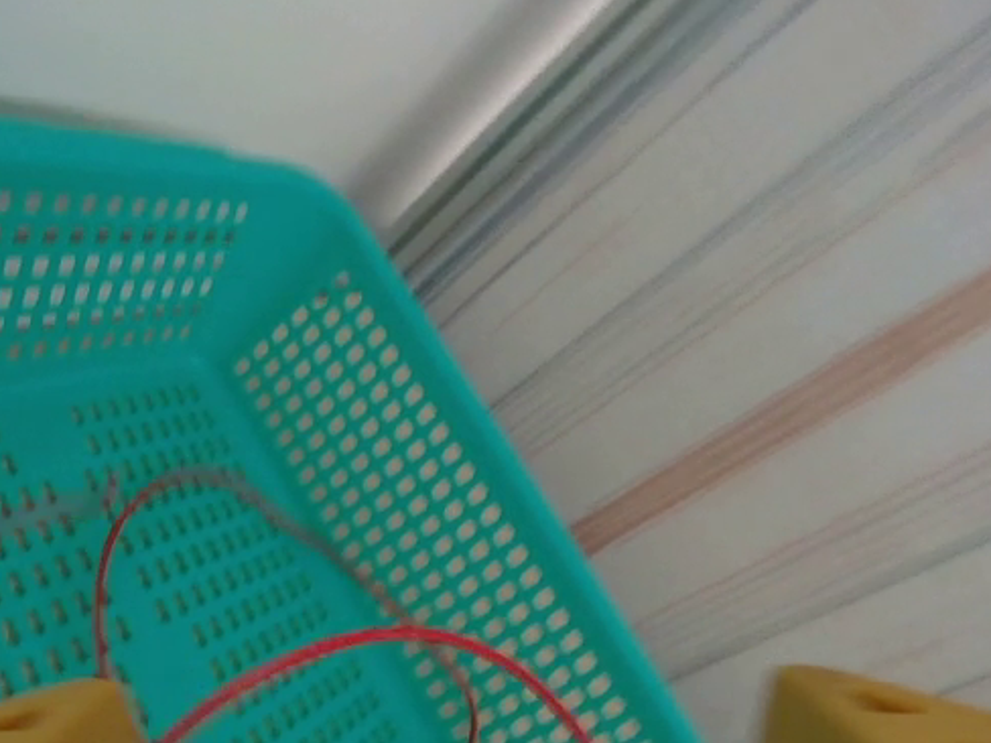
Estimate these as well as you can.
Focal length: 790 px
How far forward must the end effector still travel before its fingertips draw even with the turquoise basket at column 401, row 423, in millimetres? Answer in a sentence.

Measured along the approach axis, the fingertips are short of the turquoise basket at column 401, row 423 by 255mm.

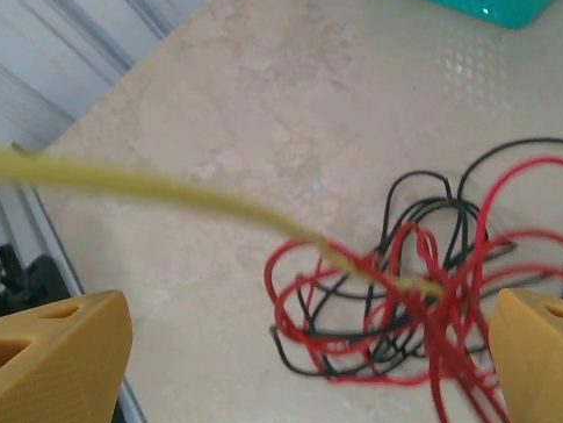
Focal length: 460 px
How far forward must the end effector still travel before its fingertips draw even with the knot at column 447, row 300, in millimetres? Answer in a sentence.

Measured along the approach axis, the fingertips are short of the knot at column 447, row 300 by 140mm.

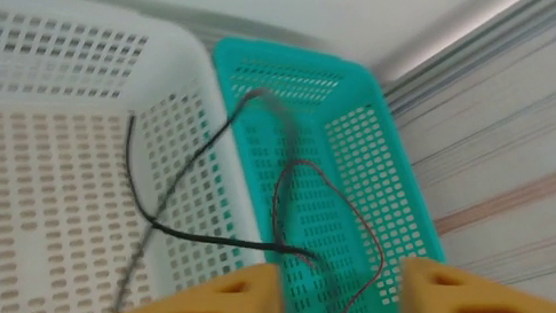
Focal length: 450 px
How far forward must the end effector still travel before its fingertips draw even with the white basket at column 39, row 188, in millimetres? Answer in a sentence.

Measured along the approach axis, the fingertips are short of the white basket at column 39, row 188 by 224mm.

